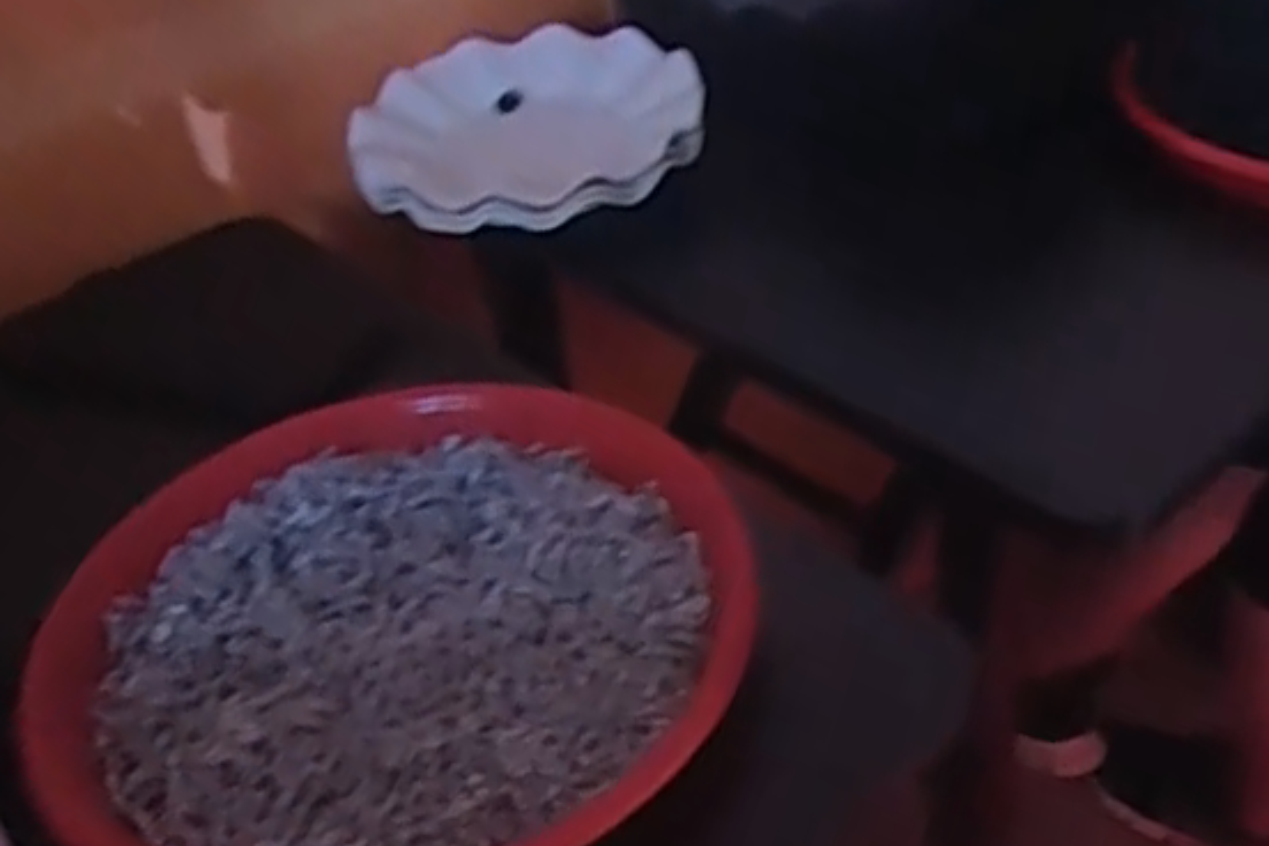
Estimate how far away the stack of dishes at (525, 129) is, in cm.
71.9
